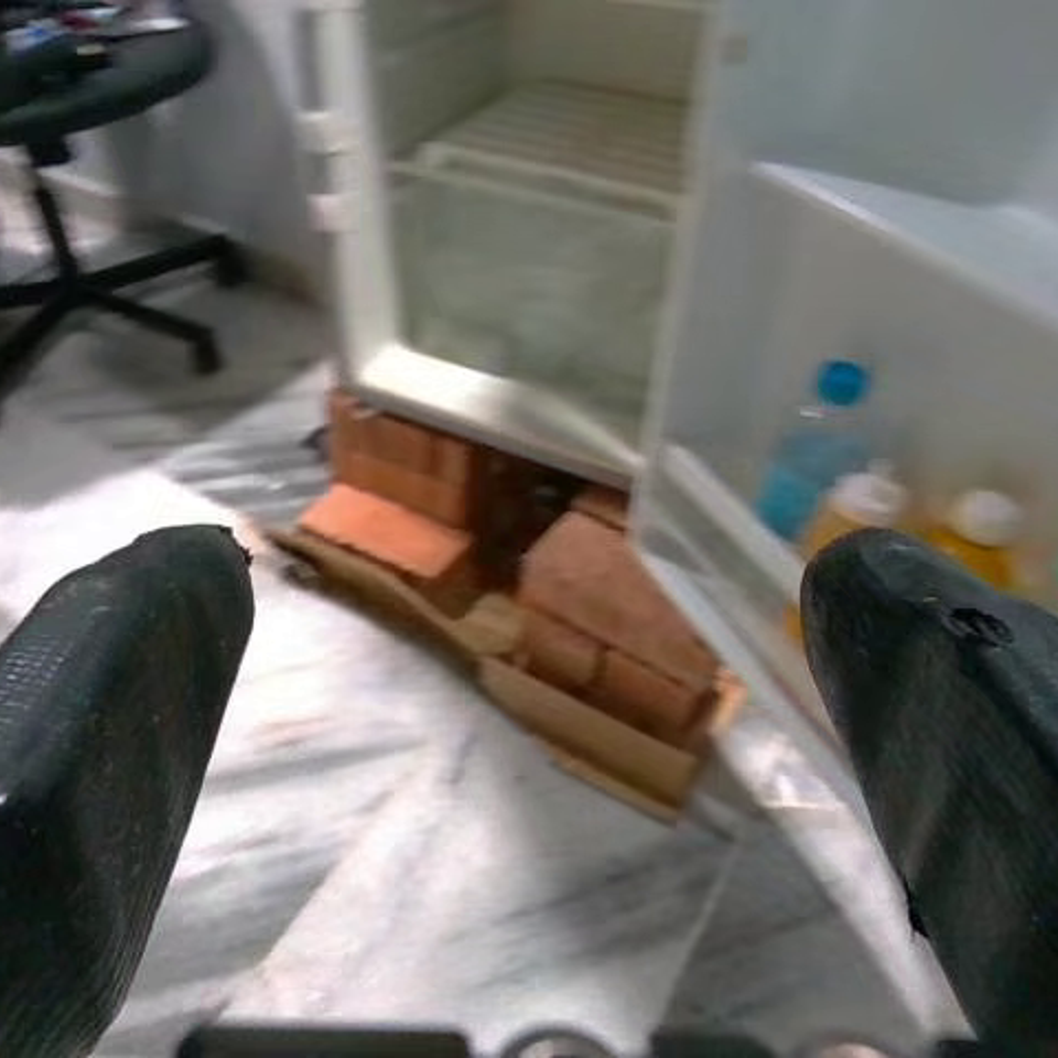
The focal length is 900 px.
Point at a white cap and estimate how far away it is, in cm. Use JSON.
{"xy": [986, 516], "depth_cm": 49.6}
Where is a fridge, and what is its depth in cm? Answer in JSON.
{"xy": [702, 166], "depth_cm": 55.3}
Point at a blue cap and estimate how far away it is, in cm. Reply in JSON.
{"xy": [845, 380], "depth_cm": 55.9}
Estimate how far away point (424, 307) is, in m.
1.045
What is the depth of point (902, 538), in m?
0.091
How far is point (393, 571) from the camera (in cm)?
109.4
